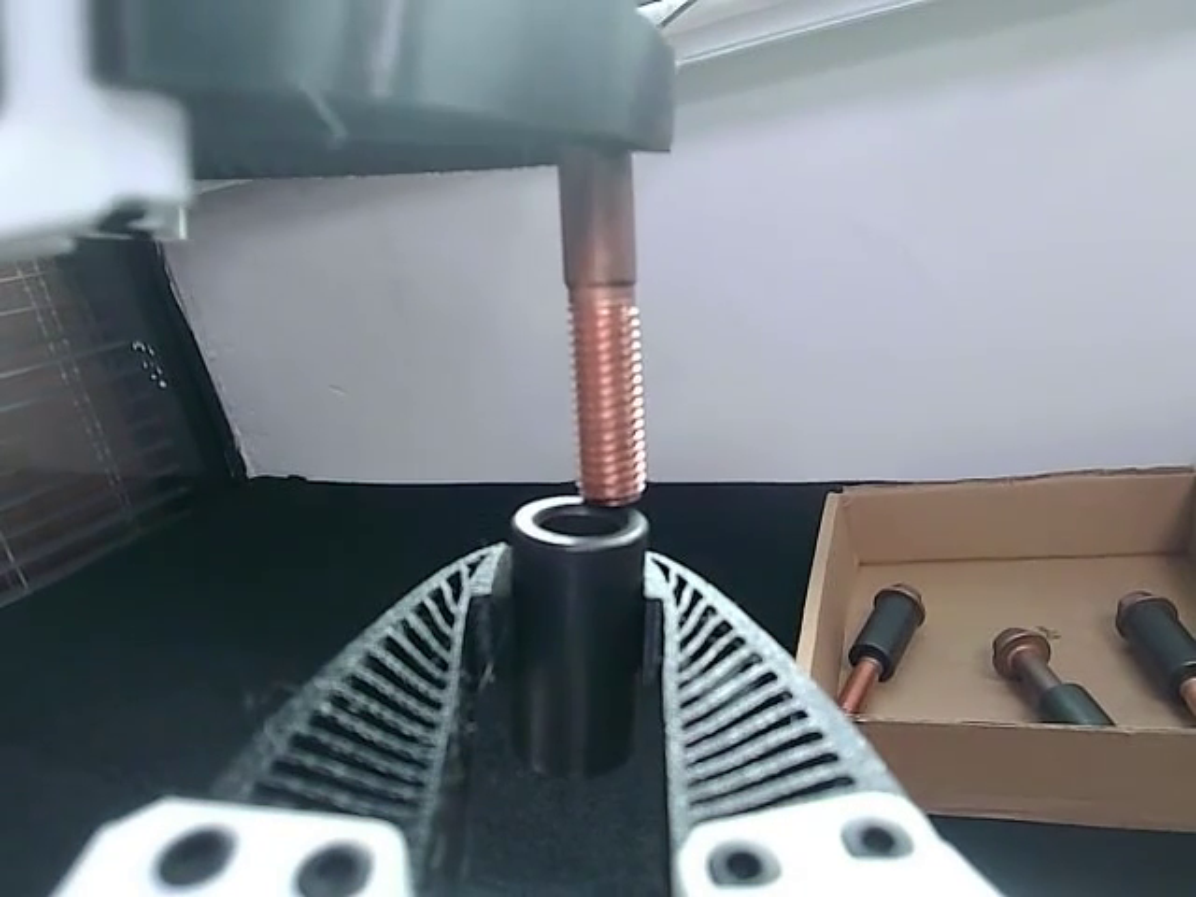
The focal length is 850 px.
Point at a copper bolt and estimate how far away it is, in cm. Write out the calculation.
Location: (595, 178)
Edge pixels: (572, 329), (637, 325)
Apparent size = √((637 − 572)² + (329 − 325)²) = 65 px
Physical size ≈ 1.0 cm
Depth = focal length × physical size / apparent size = 850 × 1.0 / 65 = 13.1 cm
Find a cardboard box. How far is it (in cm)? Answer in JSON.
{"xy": [1039, 552], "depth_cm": 37.3}
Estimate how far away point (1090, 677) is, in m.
0.30
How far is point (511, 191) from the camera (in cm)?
51.6
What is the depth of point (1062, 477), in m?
0.36
